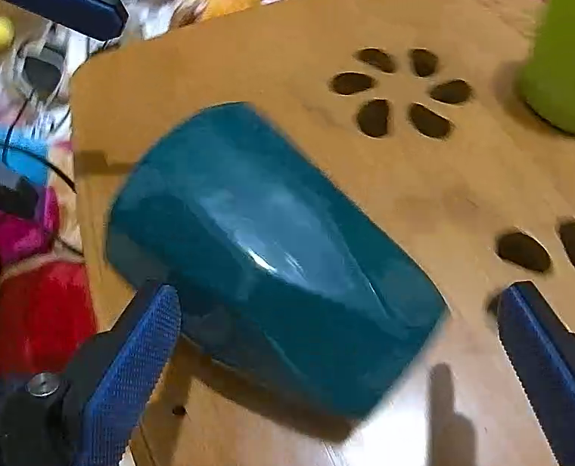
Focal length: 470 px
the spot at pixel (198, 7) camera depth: 57.9 cm
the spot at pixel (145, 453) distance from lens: 14.9 cm
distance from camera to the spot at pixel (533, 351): 9.0 cm
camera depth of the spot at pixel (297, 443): 14.9 cm
